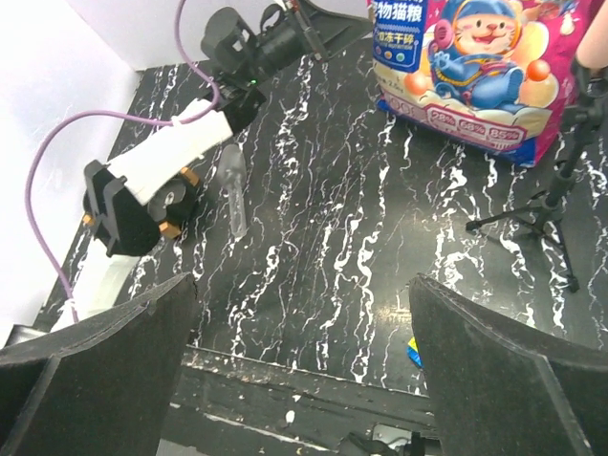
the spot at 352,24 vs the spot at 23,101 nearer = spot at 352,24
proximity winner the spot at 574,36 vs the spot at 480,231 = spot at 574,36
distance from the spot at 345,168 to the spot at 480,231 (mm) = 263
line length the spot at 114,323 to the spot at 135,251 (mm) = 502
